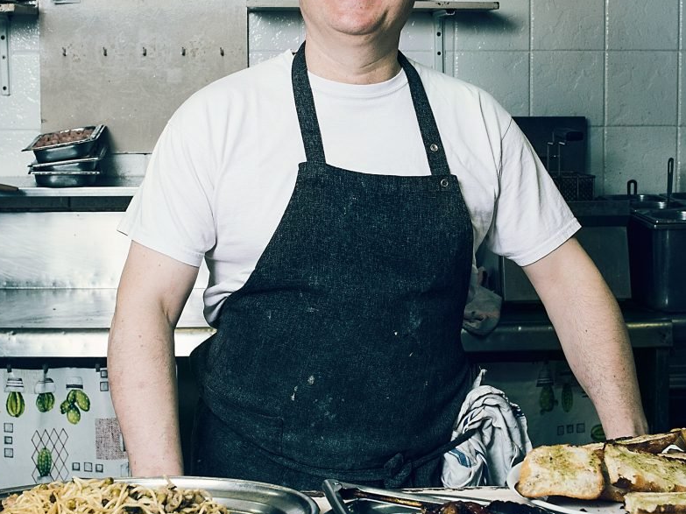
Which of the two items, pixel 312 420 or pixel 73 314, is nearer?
pixel 312 420

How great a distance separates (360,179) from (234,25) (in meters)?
1.77

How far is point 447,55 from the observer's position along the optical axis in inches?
142

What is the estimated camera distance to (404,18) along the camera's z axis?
207 cm

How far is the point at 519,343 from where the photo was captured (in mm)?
3033

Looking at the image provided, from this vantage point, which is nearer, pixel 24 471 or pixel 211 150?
pixel 211 150

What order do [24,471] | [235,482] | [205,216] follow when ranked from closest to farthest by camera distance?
[235,482]
[205,216]
[24,471]

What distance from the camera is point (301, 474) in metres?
1.97

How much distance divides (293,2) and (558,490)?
91.2 inches

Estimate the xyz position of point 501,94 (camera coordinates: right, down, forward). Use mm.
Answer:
(497, -510, 3651)

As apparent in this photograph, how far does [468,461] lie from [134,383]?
568mm

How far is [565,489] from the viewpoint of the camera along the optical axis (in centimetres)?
135

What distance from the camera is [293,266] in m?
1.96

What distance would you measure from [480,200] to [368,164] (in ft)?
0.72

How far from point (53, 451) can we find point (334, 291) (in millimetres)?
1457

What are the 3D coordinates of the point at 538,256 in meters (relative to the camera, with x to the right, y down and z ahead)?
(0.34, 0.00, 2.07)

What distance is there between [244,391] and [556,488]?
78 cm

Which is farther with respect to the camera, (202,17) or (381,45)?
(202,17)

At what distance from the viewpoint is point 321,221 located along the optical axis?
1.95 meters

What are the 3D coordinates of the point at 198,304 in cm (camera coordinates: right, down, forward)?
(-41, 13, 334)

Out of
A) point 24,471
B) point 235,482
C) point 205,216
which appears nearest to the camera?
point 235,482

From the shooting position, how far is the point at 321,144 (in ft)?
6.54

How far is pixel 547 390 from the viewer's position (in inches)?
124
